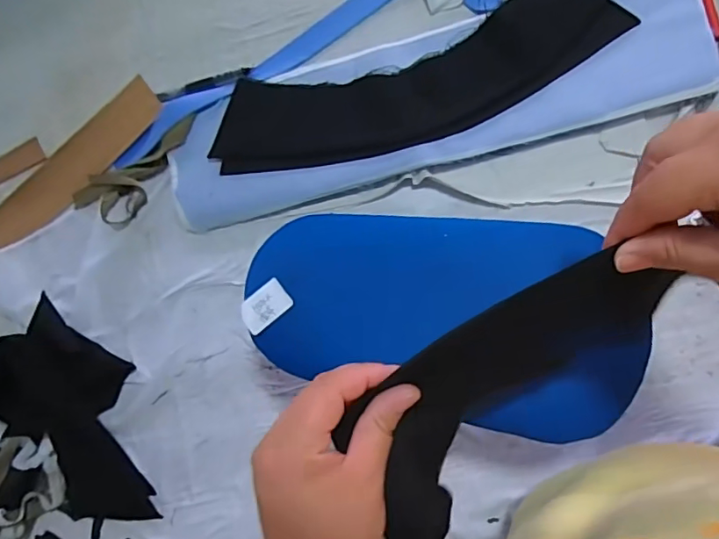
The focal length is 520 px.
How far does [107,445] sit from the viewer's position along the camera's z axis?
1.708 ft

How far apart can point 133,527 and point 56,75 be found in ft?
1.520

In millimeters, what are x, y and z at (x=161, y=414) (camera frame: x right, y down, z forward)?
(-188, 141, 520)

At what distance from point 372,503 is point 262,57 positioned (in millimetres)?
438

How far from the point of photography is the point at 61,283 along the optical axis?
1.819 ft

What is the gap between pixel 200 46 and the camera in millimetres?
553

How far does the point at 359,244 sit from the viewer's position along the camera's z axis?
373 mm

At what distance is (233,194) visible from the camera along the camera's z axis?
0.512 m

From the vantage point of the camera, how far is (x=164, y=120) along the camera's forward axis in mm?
538

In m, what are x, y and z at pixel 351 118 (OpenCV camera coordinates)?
(-0.005, -0.141, 0.490)

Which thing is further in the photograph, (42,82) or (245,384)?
(42,82)

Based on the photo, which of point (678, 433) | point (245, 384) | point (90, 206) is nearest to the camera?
point (678, 433)

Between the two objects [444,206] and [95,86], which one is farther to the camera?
[95,86]

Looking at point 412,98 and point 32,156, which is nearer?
point 412,98

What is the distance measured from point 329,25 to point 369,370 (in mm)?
387

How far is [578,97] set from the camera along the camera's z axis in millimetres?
431

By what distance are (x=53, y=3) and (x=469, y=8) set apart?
44.0 cm

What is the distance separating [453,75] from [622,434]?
35.0 centimetres

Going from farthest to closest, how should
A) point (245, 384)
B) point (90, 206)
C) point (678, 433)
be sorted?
point (90, 206), point (245, 384), point (678, 433)

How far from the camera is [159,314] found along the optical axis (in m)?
0.526

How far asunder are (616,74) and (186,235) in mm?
418

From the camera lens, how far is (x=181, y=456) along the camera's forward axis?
1.684 feet

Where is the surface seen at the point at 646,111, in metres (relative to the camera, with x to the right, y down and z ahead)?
(0.248, -0.137, 0.425)
